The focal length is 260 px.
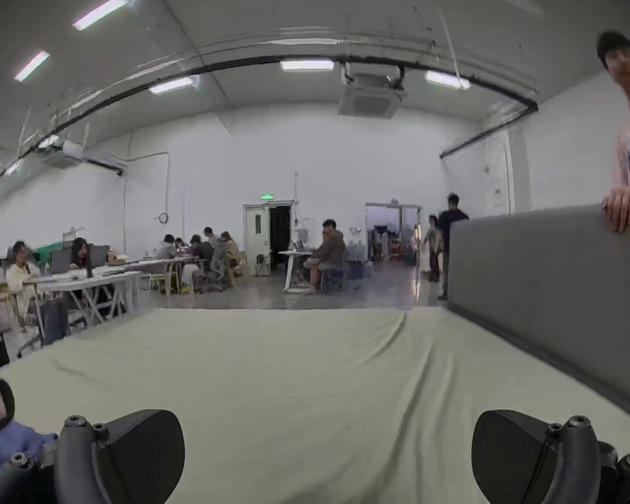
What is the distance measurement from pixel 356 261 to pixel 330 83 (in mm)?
4919

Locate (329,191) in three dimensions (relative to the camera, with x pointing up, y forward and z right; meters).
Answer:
(1.710, 7.187, 0.391)

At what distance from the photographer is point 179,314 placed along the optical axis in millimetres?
1324

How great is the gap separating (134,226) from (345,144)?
7.150m

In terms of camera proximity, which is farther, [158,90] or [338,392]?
[158,90]

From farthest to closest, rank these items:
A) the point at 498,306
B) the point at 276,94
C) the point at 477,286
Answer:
the point at 276,94
the point at 477,286
the point at 498,306

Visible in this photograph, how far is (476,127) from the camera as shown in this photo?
691.8 centimetres

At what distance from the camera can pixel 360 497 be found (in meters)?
0.245

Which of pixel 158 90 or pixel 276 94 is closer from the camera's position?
pixel 158 90

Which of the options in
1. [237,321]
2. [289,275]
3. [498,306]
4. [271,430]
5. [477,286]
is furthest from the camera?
[289,275]

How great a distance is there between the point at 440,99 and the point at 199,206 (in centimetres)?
776.9

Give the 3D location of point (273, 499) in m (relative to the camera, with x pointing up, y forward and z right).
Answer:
(-0.349, 0.247, -0.067)

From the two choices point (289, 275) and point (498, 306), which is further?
point (289, 275)

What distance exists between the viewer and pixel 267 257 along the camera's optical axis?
718.0cm

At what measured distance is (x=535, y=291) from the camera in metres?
0.647

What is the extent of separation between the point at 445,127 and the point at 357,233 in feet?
15.059

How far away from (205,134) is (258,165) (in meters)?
2.140

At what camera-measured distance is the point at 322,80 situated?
19.620 feet

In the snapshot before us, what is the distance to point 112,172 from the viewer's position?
23.575 ft

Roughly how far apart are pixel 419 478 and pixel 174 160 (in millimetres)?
8938

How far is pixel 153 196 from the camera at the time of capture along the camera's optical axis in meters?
7.179

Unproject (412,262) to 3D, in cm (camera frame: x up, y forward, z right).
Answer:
(-27.2, 754.3, 299.2)

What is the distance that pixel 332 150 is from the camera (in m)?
7.167
